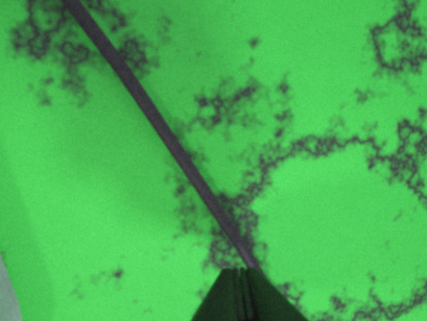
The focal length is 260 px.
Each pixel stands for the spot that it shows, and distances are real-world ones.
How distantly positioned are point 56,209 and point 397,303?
0.560 ft

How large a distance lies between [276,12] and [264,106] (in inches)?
1.46

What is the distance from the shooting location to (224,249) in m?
0.114

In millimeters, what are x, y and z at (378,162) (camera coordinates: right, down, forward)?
(79, 2, 127)

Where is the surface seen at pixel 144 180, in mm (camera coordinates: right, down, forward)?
(-28, 9, 106)

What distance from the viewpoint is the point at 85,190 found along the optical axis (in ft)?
0.336

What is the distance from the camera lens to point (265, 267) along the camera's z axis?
118 millimetres

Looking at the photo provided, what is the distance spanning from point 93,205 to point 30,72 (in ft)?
0.172

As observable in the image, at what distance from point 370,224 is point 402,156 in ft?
0.119

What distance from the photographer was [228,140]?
0.113m

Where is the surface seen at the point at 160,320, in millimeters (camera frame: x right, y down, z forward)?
(-23, 70, 109)

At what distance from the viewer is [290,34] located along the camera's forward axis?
116 millimetres

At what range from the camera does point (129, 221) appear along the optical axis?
0.106 m

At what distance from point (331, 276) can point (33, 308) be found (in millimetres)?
132

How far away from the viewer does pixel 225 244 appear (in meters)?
0.114

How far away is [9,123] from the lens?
9.7cm

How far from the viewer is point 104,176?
0.340ft
